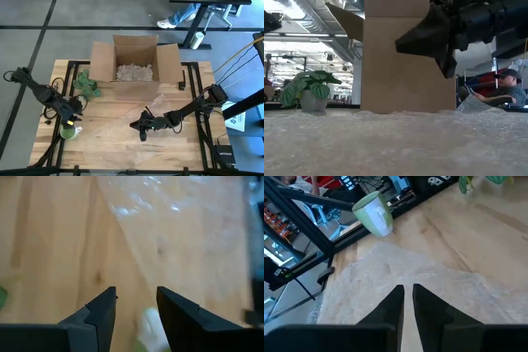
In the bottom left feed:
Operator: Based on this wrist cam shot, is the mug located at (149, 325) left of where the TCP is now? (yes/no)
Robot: no
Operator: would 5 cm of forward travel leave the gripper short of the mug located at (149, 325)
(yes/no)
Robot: yes
